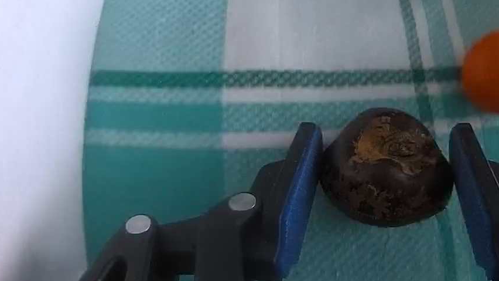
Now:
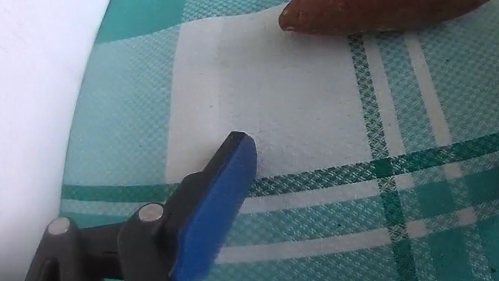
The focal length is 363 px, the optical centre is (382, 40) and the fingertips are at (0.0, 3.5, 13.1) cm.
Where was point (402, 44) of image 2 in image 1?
out of view
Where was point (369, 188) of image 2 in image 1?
[407, 90]
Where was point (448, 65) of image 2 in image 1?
[467, 6]
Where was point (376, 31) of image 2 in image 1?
out of view
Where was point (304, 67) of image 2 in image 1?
out of view
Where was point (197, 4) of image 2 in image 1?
out of view
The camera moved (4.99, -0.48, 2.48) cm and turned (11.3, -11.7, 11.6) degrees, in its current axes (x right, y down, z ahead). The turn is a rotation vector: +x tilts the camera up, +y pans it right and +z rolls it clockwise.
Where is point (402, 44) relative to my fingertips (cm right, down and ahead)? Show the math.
Same point in image 1: out of view, so can't triangulate
Depth by eye ~ 14.6 cm
Right of the camera = (x - centre x) * depth / focal length = (402 - 382) * 14.6 / 363 = 0.8 cm
Down from the camera = (y - centre y) * depth / focal length = (44 - 40) * 14.6 / 363 = 0.2 cm
From the fingertips = (right, down, depth) - fingertips = (0.8, 0.2, 14.6) - (0.0, 3.5, 13.1) = (0.8, -3.3, 1.5) cm
Between the fingers? no
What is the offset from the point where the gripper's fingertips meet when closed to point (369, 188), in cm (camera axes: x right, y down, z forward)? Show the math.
Same point in image 1: (407, 90)
Lens distortion: small
Corrected for the turn = (407, 90) rotated by (-11.3, 11.7, -11.6) degrees = (505, 155)
Shift in x = 505 - 369 = 136 px
Pixels from centre = 505 - 382 = 123 px
Depth = (focal length * move right - pixels from centre * move ahead) / shift = (363 * 4.99 - 123 * 2.48) / 136 = (1811.37 - 305.04) / 136 = 1506.33 / 136 = 11.1 cm
Right of the camera ~ -0.4 cm
Down from the camera ~ 4.8 cm
From the fingertips = (right, down, depth) - fingertips = (-0.4, 4.8, 11.1) - (0.0, 3.5, 13.1) = (-0.4, 1.3, -2.0) cm
Between the fingers? yes
